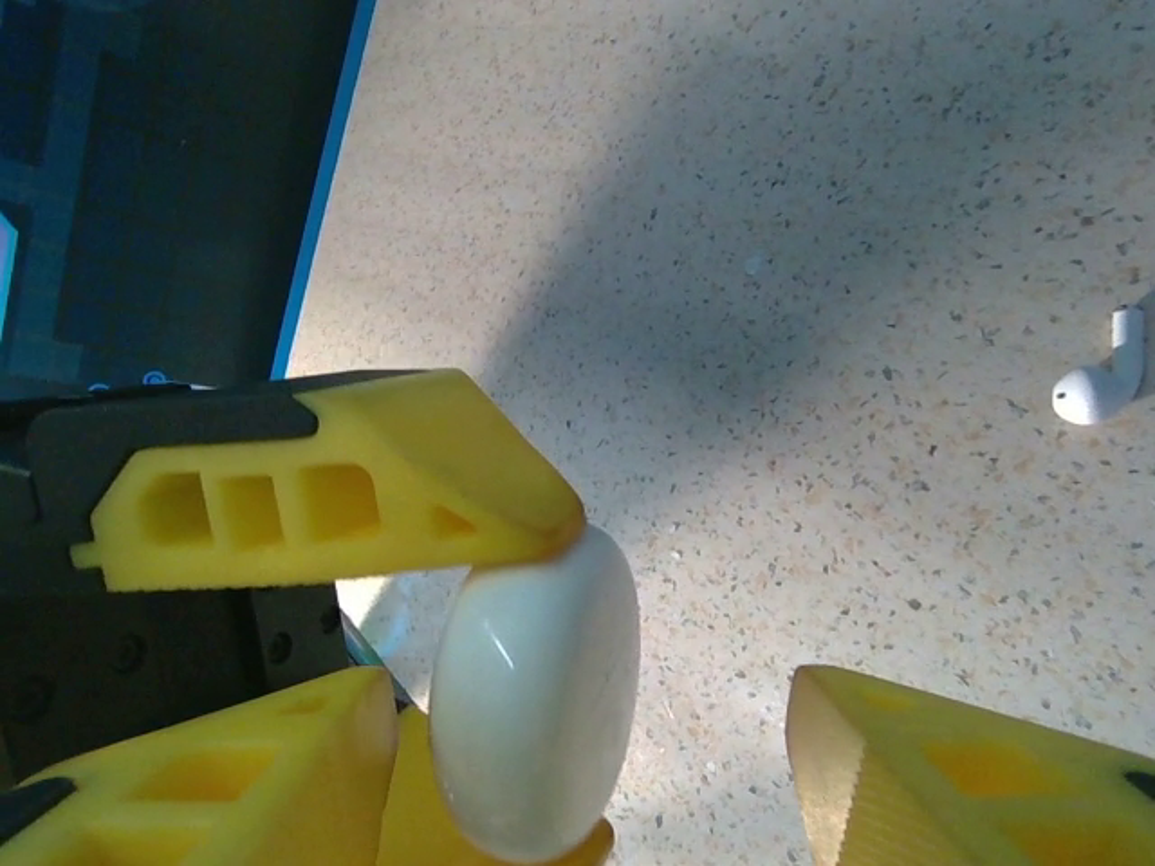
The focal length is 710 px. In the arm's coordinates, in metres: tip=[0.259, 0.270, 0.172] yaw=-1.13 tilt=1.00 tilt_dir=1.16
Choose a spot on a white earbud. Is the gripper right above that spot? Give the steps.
White earbud: pixel (1089, 396)
Going straight down, the gripper lands at: (590, 702)
Error right in the picture: about 0.036 m
Error up in the picture: about 0.064 m
Picture right, in the arm's axes = (cos(yaw), sin(yaw)) = (cos(-1.13), sin(-1.13)) = (0.427, -0.904)
Picture up, in the arm's axes = (-sin(yaw), cos(yaw)) = (0.904, 0.427)
Move = error right * picture right + error up * picture up = 0.036 * (0.427, -0.904) + 0.064 * (0.904, 0.427) = (0.073, -0.005) m
Target = tip + move = (0.259, 0.270) + (0.073, -0.005) = (0.332, 0.265) m
Length of the move = sqrt(0.073^2 + (-0.005)^2) = 0.073 m
Lined up (within 0.02 m)? 0.073 >= 0.02, so no
